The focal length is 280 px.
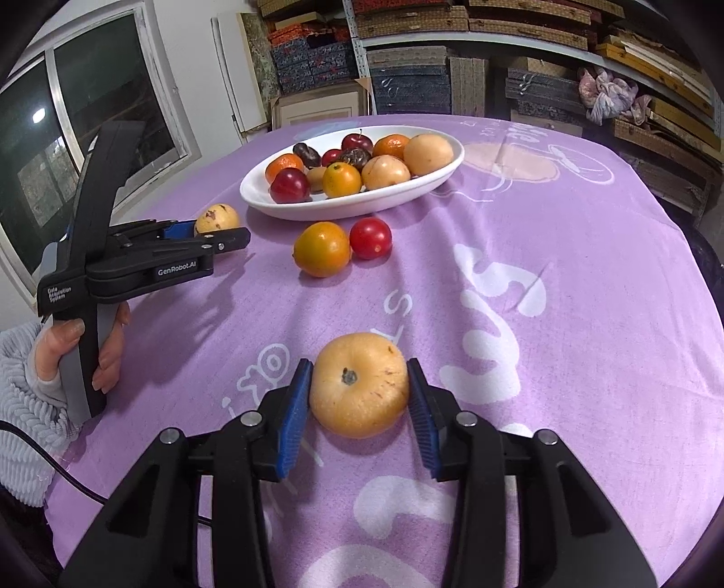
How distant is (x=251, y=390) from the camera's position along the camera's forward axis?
148 mm

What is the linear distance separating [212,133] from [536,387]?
5.534ft

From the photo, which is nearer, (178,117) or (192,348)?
(192,348)

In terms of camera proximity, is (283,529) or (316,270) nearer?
(283,529)

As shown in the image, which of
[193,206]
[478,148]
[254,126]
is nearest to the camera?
[478,148]

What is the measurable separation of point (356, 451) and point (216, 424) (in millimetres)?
85

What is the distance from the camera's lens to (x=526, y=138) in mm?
383

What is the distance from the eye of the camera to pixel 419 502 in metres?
0.095

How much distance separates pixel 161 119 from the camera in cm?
96.3

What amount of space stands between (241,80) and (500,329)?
1.794 m

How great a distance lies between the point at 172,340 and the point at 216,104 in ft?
5.150

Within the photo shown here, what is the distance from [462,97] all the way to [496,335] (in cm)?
134.8

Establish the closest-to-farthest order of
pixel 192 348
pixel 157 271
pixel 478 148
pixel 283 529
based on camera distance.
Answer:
pixel 283 529 → pixel 157 271 → pixel 192 348 → pixel 478 148

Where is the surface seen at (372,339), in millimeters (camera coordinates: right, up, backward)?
(6, -17, -114)

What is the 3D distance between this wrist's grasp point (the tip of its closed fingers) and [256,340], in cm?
8.1

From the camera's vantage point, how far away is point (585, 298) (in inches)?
5.76

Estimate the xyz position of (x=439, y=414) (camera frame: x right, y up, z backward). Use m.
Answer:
(0.025, -0.036, -0.079)

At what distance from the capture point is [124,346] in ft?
0.636

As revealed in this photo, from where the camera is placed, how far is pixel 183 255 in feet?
0.462

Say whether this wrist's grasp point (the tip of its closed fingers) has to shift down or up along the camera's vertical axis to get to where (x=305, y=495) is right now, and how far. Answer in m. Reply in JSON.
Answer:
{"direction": "down", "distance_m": 0.055}

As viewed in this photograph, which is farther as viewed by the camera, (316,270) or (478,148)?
(478,148)

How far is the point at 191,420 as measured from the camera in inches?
5.44

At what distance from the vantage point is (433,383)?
0.435 ft

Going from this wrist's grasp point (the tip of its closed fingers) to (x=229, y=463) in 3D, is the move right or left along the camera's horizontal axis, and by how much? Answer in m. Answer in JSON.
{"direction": "left", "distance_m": 0.033}

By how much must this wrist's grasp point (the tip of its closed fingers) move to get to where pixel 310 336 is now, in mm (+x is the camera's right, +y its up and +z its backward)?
(-30, 13, -39)

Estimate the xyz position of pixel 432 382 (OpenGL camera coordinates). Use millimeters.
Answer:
(38, -43, -133)

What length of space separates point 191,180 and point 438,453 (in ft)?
2.319
